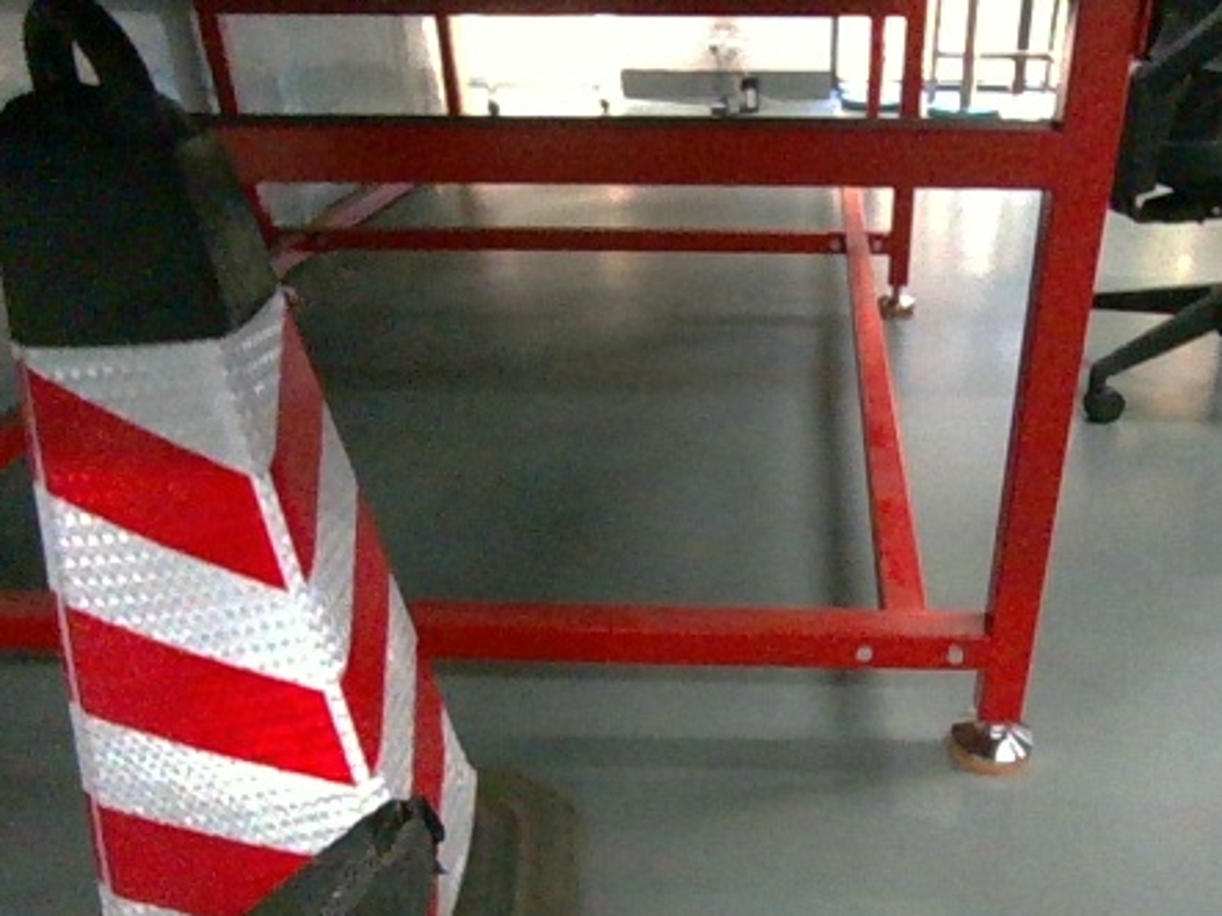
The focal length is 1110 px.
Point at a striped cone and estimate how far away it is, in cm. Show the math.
Location: (252, 682)
Edges: (69, 667), (406, 613)
Apparent size = sqrt((406 - 69)^2 + (667 - 613)^2) = 341 px
Actual size: about 20.4 cm
Depth = focal length * actual size / apparent size = 1110 * 20.4 / 341 = 66.4 cm
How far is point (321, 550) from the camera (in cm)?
64.1
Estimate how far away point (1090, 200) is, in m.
0.768
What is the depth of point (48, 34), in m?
0.535
